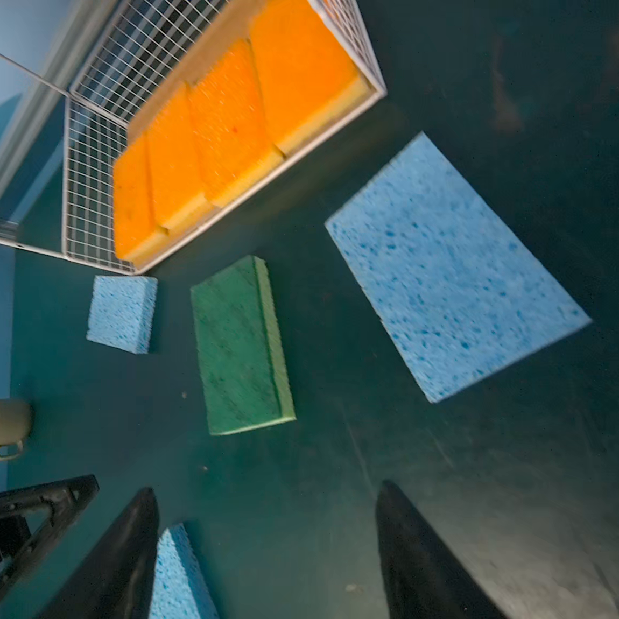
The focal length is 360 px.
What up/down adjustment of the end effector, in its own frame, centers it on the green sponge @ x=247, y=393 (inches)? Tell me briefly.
The gripper should go 3 inches down.
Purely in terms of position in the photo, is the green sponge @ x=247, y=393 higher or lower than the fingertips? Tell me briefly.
The green sponge @ x=247, y=393 is higher in the photo.
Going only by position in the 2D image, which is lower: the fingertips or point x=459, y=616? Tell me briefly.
In the 2D image, point x=459, y=616 appears lower than the fingertips.
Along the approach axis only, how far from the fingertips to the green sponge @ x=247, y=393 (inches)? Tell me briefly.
Around 6 inches to go.
